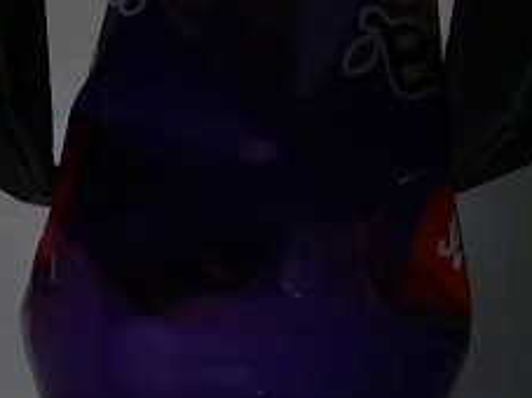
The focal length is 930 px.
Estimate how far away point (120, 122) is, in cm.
9.9
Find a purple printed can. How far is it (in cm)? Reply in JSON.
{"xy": [249, 300], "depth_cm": 8.6}
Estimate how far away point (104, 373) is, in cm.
8.7
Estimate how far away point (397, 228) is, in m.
0.086
